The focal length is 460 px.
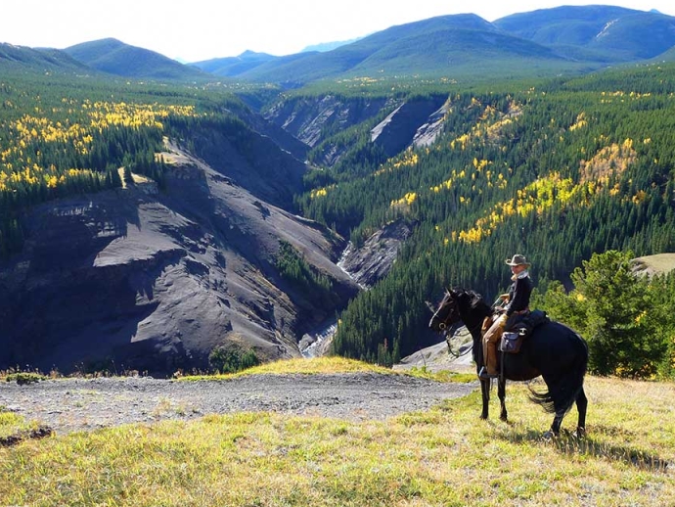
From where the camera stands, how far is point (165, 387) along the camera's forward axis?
81.8 feet

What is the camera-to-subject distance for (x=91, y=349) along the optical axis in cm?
7251

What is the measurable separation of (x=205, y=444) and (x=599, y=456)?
10520 millimetres

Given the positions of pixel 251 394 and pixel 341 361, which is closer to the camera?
pixel 251 394

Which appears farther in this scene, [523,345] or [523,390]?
[523,390]

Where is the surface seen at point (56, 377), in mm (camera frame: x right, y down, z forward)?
(-16674, 7377, 27777)

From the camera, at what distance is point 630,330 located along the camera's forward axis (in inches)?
1244

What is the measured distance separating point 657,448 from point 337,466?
8.88 metres

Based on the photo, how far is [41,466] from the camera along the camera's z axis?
434 inches

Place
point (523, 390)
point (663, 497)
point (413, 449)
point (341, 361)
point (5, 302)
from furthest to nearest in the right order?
point (5, 302), point (341, 361), point (523, 390), point (413, 449), point (663, 497)

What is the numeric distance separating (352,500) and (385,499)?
74 cm

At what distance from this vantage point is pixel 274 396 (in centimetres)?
2100

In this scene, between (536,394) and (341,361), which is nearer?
(536,394)

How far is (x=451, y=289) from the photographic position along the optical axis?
16.1 m

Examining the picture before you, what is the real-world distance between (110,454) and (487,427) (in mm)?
11115

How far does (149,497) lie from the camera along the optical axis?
958cm

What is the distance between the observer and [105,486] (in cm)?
1007

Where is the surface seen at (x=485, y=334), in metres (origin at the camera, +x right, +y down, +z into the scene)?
(5.04, 2.75, 15.50)

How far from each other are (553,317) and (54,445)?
34869mm

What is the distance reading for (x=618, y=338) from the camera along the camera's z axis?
105 feet

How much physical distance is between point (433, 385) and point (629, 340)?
16535mm

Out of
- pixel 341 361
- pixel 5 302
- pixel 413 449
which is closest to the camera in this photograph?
pixel 413 449

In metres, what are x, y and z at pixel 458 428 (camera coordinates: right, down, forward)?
(4.00, 5.78, 15.05)
